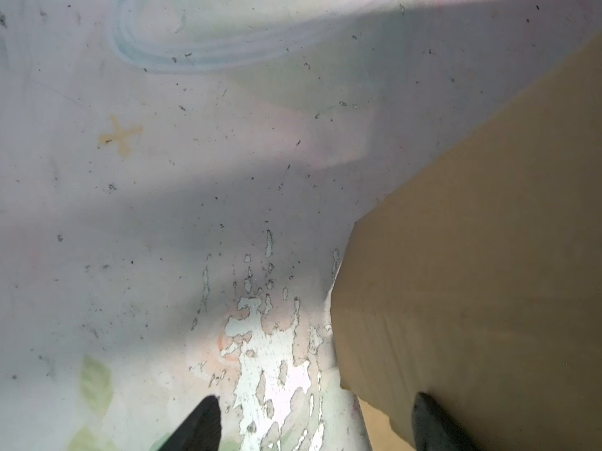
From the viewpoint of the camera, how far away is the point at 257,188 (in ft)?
0.62

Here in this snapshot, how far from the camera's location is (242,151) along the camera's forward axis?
0.623ft

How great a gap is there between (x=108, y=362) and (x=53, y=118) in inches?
5.40

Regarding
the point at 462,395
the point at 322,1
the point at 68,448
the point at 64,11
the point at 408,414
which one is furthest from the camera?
the point at 322,1

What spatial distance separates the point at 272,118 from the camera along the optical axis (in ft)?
0.64

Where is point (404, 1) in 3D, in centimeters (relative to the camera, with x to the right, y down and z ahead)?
(8.1, -16.2, 22.6)

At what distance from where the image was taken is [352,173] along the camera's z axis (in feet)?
0.66

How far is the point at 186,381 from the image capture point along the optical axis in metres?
0.17

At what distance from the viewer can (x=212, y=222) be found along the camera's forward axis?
181 mm

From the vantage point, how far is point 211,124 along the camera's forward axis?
0.621 ft

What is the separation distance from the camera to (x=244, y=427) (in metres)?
0.17

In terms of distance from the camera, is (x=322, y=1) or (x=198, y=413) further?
(x=322, y=1)

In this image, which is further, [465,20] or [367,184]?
[465,20]

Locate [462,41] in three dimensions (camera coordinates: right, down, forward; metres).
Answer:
(0.131, -0.139, 0.230)

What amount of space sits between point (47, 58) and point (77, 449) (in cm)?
21.2

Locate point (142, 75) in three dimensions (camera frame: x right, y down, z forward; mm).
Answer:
(-99, -87, 187)

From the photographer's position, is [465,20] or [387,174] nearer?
[387,174]

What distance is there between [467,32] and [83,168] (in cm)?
29.4

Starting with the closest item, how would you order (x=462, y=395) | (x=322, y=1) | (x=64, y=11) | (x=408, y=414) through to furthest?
1. (x=462, y=395)
2. (x=408, y=414)
3. (x=64, y=11)
4. (x=322, y=1)

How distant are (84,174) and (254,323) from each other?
0.430 feet

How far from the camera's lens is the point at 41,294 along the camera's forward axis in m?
0.16

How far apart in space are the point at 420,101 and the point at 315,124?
0.09 meters

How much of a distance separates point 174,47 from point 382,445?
0.910ft
